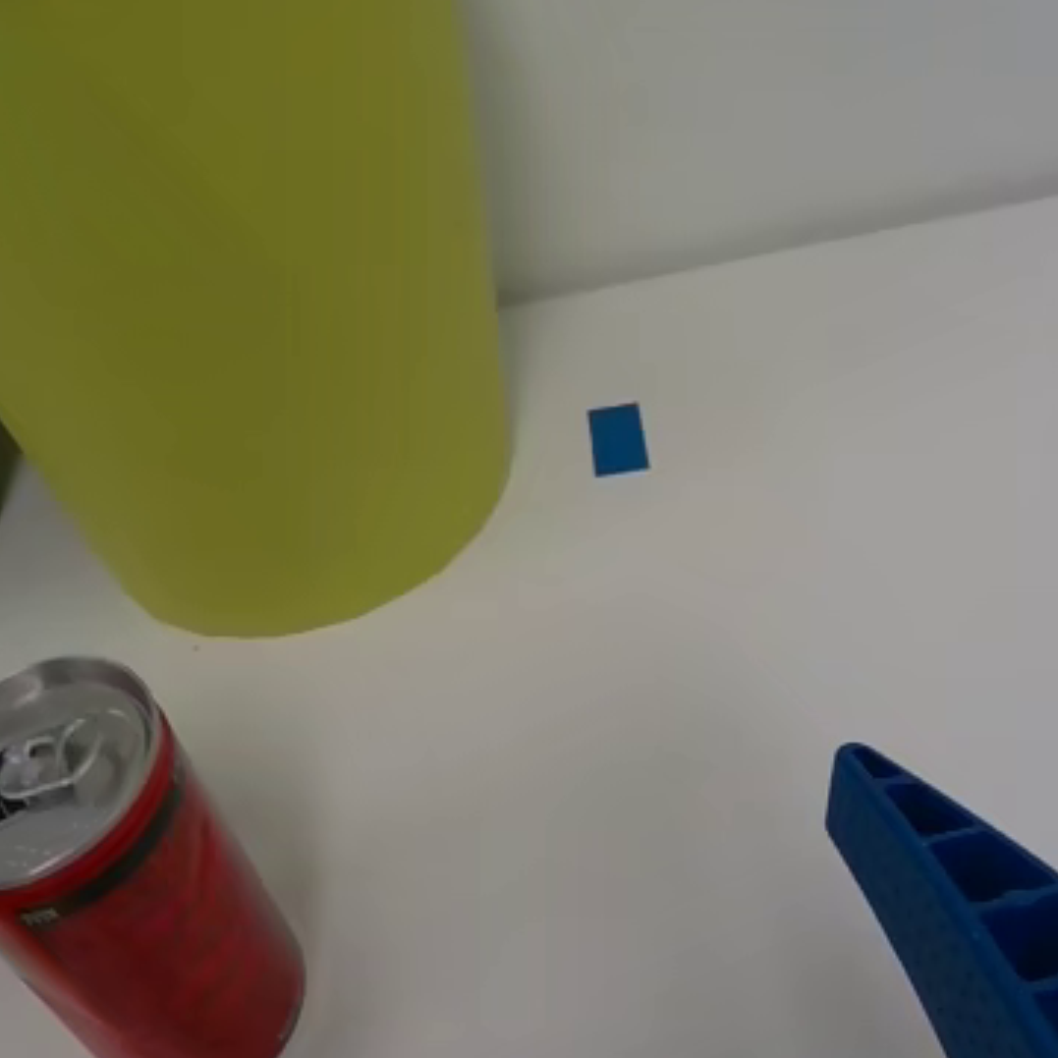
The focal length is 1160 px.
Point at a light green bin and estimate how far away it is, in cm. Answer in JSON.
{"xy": [166, 193], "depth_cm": 26.8}
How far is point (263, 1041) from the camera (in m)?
0.263
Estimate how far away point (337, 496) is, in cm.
34.4
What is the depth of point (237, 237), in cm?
28.1
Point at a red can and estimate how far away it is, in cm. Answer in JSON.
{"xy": [116, 920], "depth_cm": 21.6}
